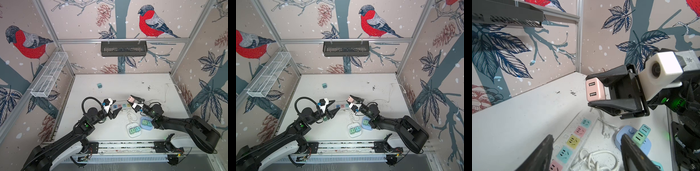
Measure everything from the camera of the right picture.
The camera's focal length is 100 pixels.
[request] In the wrist camera image, what side-to-side and up-down translation aligns the tool tip with the pink plug at (595, 90) (centimeters)? Number only. Positive means right and down.
[reply] +1.7, -0.3
[request] How far from the camera would you say the pink plug at (595, 90) is (centimeters)? Number only.
[reply] 16.7
